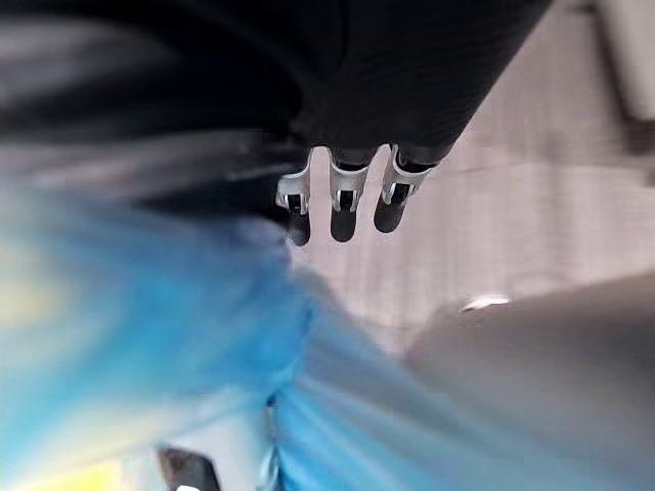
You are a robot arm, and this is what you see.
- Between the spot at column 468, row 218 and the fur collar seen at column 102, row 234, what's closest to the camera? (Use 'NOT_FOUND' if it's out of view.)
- NOT_FOUND
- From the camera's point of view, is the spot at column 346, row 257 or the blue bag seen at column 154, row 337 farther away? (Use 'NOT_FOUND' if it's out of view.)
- The spot at column 346, row 257.
